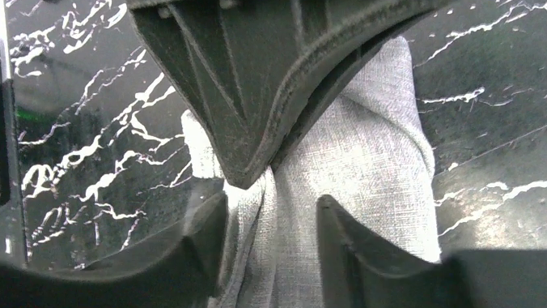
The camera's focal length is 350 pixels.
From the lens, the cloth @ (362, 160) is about 6.2 in away.
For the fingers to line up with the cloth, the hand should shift 1.6 in right.
